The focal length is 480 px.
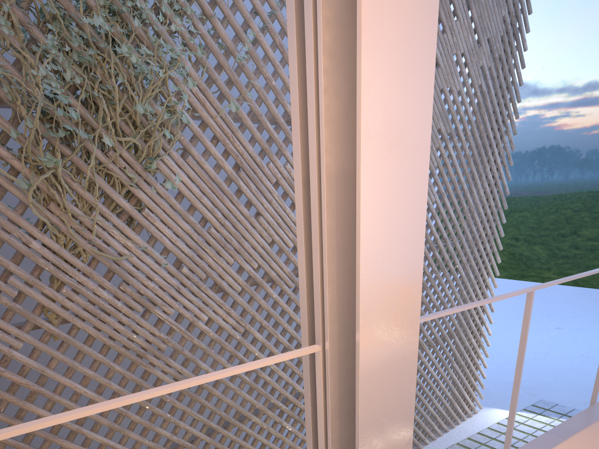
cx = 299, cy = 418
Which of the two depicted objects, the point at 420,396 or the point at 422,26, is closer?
the point at 422,26

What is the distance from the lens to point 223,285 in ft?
7.91

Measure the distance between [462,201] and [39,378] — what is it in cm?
323

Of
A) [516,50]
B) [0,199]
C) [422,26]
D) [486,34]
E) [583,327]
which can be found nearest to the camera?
[422,26]

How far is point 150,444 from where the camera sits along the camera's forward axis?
2.37m

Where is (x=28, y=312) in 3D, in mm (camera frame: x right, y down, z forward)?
(-1039, -404, 1845)

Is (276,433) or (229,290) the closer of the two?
(229,290)

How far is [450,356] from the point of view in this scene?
421 cm

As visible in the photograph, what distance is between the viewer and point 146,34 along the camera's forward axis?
1.86m

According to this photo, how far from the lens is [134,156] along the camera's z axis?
1964 millimetres

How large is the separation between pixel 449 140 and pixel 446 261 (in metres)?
0.83

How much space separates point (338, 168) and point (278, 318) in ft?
6.51

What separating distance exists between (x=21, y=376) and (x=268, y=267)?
131 centimetres

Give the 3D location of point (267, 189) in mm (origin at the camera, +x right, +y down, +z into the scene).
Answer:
(-165, -1165, 2449)

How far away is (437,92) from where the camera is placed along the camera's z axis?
3128 millimetres

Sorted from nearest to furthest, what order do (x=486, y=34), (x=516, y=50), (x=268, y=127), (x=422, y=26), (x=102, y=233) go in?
(x=422, y=26) < (x=102, y=233) < (x=268, y=127) < (x=486, y=34) < (x=516, y=50)

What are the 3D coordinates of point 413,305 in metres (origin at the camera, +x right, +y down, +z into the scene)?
(0.20, -0.20, 0.84)

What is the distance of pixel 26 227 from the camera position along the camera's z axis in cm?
176

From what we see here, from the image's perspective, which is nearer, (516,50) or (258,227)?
(258,227)

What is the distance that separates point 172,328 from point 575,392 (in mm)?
4713

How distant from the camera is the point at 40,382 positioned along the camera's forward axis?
200 cm

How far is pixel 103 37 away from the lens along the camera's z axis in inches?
68.5

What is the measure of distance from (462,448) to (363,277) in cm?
381
